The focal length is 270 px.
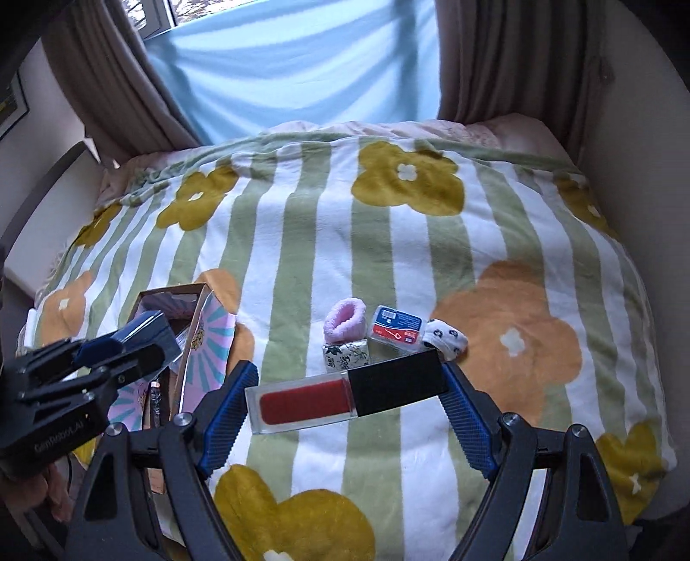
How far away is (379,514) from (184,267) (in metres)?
0.58

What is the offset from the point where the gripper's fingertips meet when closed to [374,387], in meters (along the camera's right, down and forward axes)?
(0.010, 0.000, -0.031)

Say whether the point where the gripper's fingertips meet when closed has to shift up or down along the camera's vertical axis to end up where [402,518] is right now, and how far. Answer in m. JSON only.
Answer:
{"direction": "down", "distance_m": 0.221}

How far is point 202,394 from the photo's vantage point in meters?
0.32

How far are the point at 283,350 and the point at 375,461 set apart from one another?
0.22m

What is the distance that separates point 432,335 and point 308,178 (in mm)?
457

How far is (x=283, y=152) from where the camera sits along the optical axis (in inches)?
24.30

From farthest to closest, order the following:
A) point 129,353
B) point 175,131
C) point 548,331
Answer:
point 175,131 > point 548,331 > point 129,353

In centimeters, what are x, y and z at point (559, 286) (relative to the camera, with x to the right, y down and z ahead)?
(37.7, -1.4, 35.1)

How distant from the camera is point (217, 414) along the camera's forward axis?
0.07 metres

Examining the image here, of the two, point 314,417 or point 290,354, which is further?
point 290,354

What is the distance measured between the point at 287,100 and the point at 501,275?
0.98 metres

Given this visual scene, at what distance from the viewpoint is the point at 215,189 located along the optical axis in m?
0.62

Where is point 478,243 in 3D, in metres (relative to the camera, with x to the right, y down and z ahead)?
(0.227, -0.088, 0.407)

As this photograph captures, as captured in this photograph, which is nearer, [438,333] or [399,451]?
[399,451]

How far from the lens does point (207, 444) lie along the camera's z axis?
6.4cm

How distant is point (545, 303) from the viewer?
0.36 meters

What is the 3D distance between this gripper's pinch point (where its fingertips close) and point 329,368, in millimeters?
254

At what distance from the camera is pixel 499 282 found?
15.35 inches

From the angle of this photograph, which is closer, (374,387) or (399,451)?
(374,387)

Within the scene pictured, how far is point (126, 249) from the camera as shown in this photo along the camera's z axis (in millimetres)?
546

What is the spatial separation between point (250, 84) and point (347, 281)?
0.93 m

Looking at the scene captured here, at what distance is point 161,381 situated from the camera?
0.36 metres

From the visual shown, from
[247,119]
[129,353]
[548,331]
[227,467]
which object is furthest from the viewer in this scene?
[247,119]

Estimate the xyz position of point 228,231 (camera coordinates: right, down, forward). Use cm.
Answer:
(-25.8, -14.0, 53.1)

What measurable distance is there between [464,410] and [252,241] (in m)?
0.52

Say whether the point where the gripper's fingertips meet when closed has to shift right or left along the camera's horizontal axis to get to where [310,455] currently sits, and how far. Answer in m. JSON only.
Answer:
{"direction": "left", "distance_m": 0.049}
